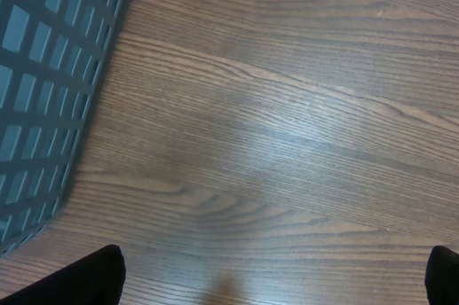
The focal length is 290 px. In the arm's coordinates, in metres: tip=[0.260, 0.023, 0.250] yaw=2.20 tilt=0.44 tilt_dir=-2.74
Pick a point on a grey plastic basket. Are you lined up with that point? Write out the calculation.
Grey plastic basket: at (51, 36)
Spot straight below the gripper: (247, 182)
Error right in the image ≈ -0.143 m
Error up in the image ≈ 0.118 m
Image right, in the arm's axes = (cos(yaw), sin(yaw)) = (cos(2.20), sin(2.20)) = (-0.589, 0.808)
Image up, in the arm's axes = (-sin(yaw), cos(yaw)) = (-0.808, -0.589)
Move = error right × image right + error up × image up = -0.143 × (-0.589, 0.808) + 0.118 × (-0.808, -0.589) = (-0.011, -0.185) m
Goal = tip + move = (0.260, 0.023) + (-0.011, -0.185) = (0.249, -0.162) m
Distance to move = √((-0.011)² + (-0.185)²) = 0.185 m
Lined up (within 0.02 m)? 0.185 ≥ 0.02, so no
